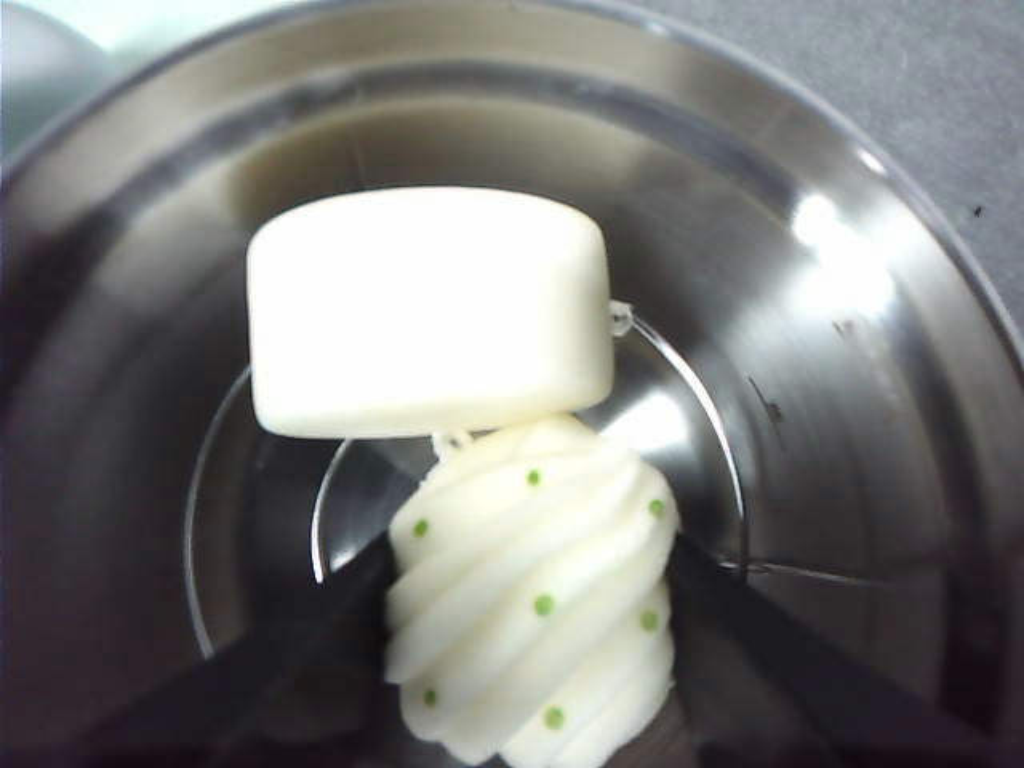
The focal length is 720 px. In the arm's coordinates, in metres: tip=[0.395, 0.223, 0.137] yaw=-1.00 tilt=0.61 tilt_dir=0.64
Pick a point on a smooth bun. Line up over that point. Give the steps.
Smooth bun: at (429, 312)
Where the gripper would land: (530, 554)
Error right in the image ~ -0.013 m
Error up in the image ~ 0.033 m
Image right, in the arm's axes = (cos(yaw), sin(yaw)) = (cos(-1.00), sin(-1.00)) = (0.540, -0.841)
Image up, in the arm's axes = (-sin(yaw), cos(yaw)) = (0.841, 0.540)
Move = error right * image right + error up * image up = -0.013 * (0.540, -0.841) + 0.033 * (0.841, 0.540) = (0.021, 0.029) m
Goal = tip + move = (0.395, 0.223) + (0.021, 0.029) = (0.416, 0.252) m
Length of the move = sqrt(0.021**2 + 0.029**2) = 0.036 m
Lined up before moving (within 0.02 m)? 0.036 >= 0.02, so no
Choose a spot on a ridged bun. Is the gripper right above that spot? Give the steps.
Ridged bun: at (536, 615)
Where the gripper would land: (530, 554)
Error right in the image ~ 0.002 m
Error up in the image ~ -0.008 m
Image right, in the arm's axes = (cos(yaw), sin(yaw)) = (cos(-1.00), sin(-1.00)) = (0.540, -0.841)
Image up, in the arm's axes = (-sin(yaw), cos(yaw)) = (0.841, 0.540)
Move = error right * image right + error up * image up = 0.002 * (0.540, -0.841) + (-0.008) * (0.841, 0.540) = (-0.006, -0.006) m
Goal = tip + move = (0.395, 0.223) + (-0.006, -0.006) = (0.389, 0.217) m
Length of the move = sqrt((-0.006)**2 + (-0.006)**2) = 0.008 m
Lined up (within 0.02 m)? 0.008 < 0.02, so yes
